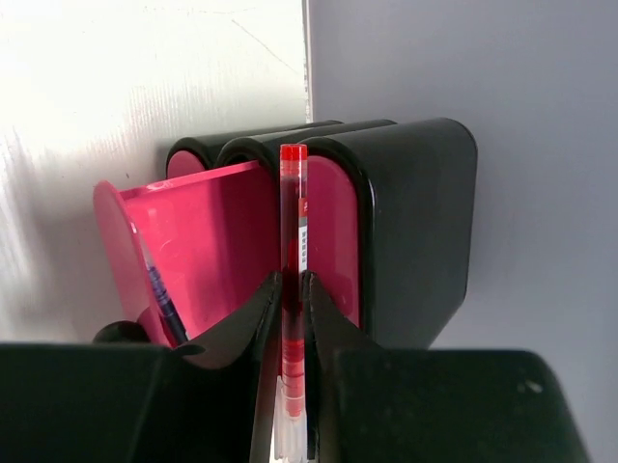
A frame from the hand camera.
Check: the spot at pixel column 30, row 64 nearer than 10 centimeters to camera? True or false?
False.
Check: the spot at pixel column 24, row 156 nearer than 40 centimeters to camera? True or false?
True.
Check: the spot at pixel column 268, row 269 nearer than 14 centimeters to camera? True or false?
False.
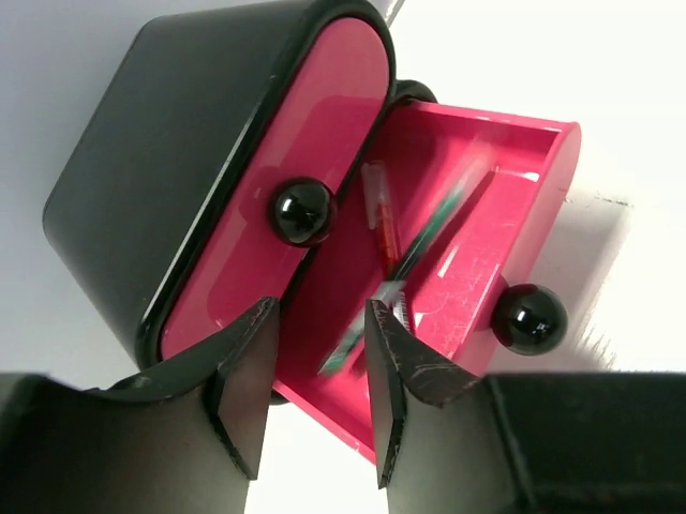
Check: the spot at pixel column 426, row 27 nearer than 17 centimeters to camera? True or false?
False.
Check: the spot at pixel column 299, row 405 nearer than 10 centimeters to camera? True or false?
False.
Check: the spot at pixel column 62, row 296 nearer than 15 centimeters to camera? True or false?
False.
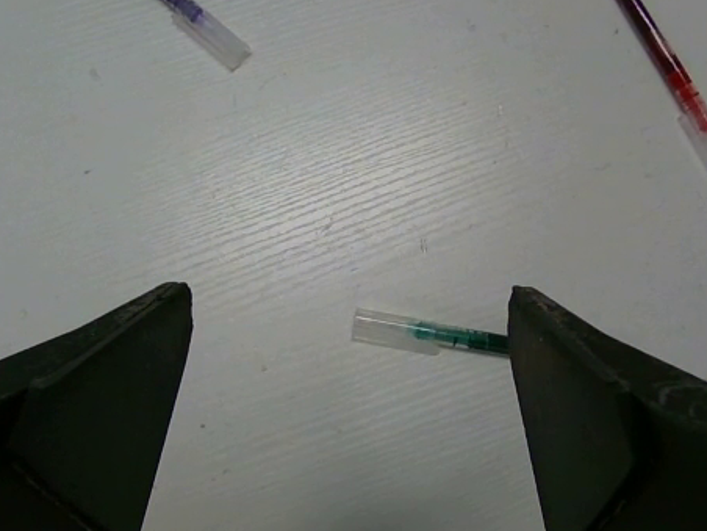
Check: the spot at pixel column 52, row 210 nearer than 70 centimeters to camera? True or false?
True.
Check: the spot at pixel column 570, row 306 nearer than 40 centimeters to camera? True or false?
True.
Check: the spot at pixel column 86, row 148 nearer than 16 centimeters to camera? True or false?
False.
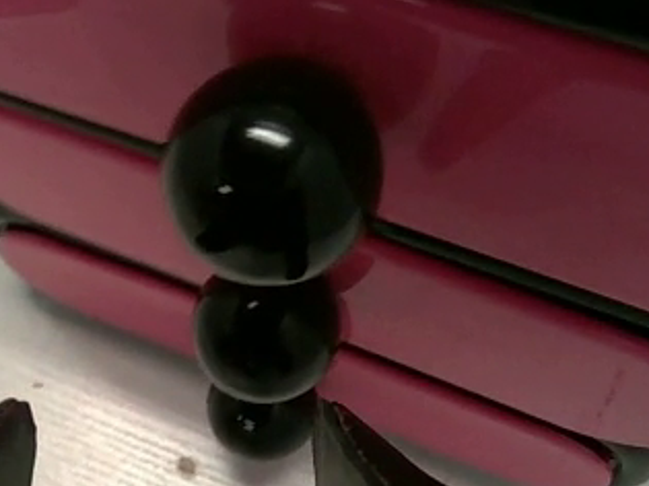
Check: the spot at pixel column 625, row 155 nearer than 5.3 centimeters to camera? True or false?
False.
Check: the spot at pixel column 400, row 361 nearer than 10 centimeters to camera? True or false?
False.
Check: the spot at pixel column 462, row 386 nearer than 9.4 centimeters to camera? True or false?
False.
